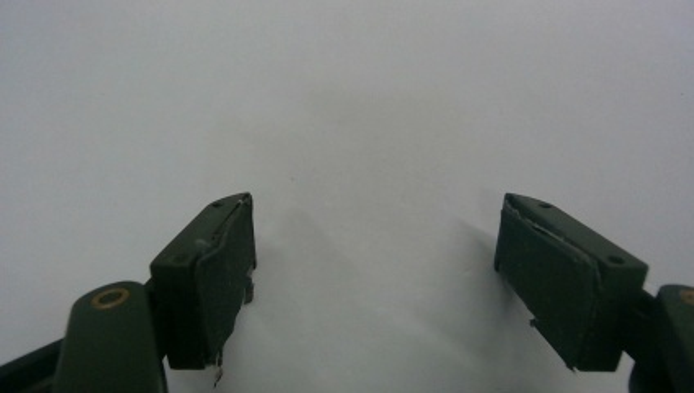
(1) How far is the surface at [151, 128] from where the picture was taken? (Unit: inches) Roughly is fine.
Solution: around 5 in
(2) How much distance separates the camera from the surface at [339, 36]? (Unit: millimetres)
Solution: around 160 mm
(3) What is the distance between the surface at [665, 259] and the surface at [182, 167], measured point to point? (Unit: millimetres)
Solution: around 175 mm
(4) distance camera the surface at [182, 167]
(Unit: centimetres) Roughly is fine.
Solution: around 13 cm
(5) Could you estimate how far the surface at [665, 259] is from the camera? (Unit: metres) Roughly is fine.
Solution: around 0.12 m
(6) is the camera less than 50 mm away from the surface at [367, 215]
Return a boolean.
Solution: false
